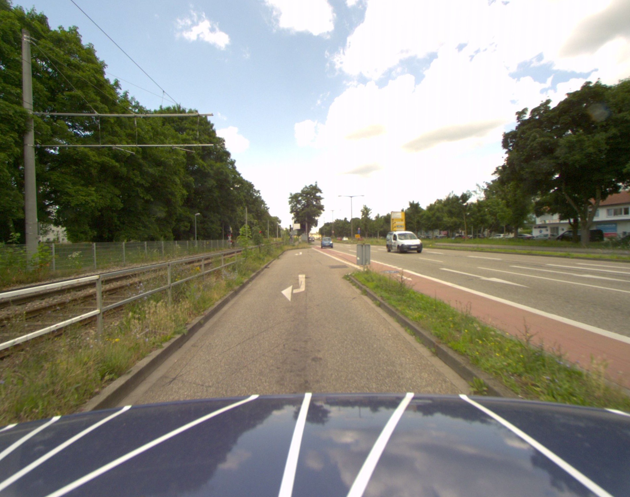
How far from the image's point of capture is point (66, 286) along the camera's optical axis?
10696 millimetres

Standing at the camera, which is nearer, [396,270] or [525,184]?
[396,270]

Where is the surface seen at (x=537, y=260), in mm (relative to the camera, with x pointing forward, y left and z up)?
(15334, -11105, -608)

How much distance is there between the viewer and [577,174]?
95.2ft

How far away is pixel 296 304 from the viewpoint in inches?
298

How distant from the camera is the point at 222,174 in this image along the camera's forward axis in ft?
144

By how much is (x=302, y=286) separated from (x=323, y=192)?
55.5 meters

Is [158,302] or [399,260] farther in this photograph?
[399,260]

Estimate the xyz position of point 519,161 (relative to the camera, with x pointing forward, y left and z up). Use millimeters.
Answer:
(26486, -17811, 7596)

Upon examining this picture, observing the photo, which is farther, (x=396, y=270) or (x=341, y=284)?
(x=396, y=270)

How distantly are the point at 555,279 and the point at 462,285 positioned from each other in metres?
3.22

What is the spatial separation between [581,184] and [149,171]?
37.6m

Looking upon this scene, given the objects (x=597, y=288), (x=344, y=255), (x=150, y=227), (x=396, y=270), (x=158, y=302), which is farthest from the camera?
(x=150, y=227)

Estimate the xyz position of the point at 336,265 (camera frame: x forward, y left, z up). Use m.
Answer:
(16.25, -1.11, -0.92)

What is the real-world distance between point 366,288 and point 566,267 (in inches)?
383

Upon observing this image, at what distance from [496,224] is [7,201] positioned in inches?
3420

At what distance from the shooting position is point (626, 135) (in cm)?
2214

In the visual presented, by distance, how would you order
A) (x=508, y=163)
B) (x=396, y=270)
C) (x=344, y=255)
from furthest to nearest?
(x=508, y=163) → (x=344, y=255) → (x=396, y=270)

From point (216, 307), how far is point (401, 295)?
14.1 feet

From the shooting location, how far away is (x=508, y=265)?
13.7m

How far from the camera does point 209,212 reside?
4312 cm

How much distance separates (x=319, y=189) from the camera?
62217 mm

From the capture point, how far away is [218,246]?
125 feet
